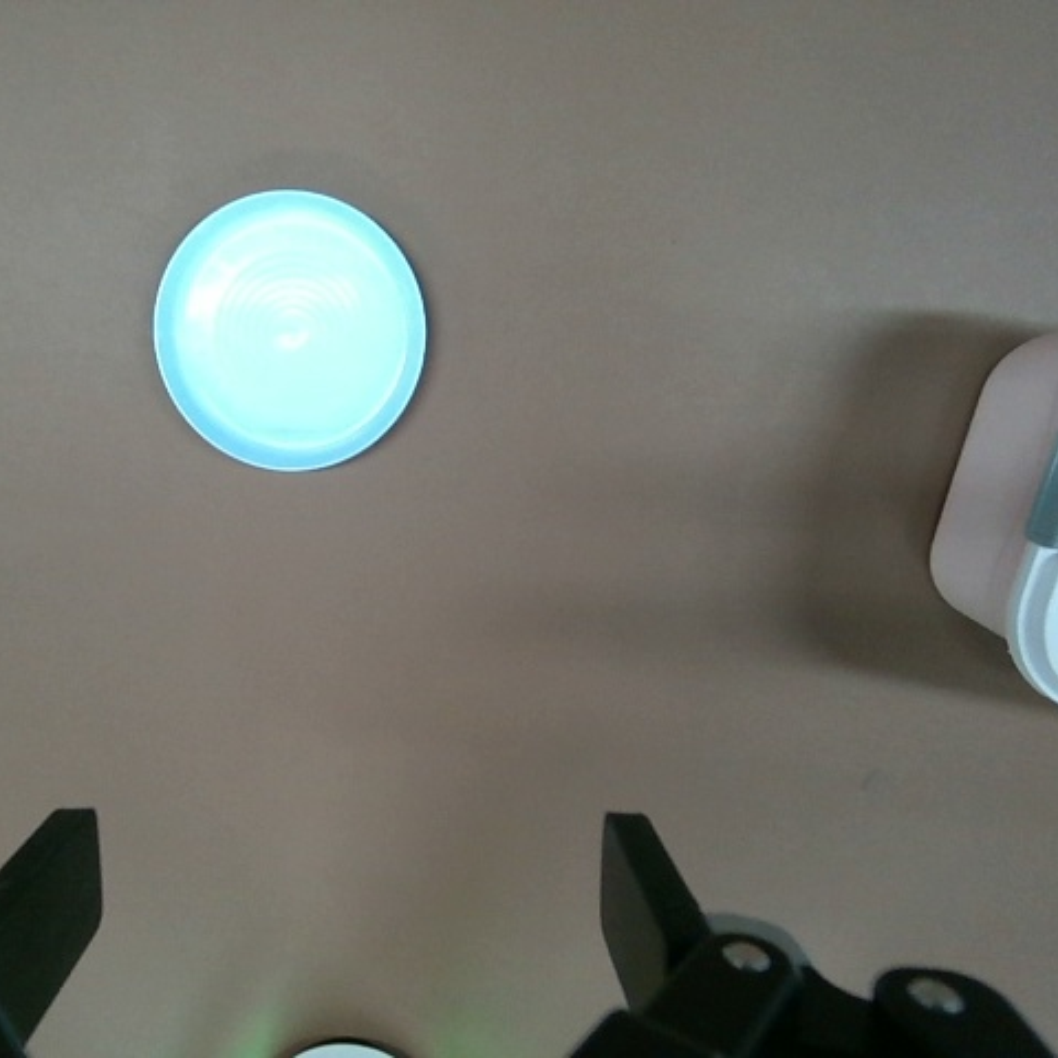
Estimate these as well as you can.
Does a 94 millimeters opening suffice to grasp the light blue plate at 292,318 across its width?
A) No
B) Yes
A
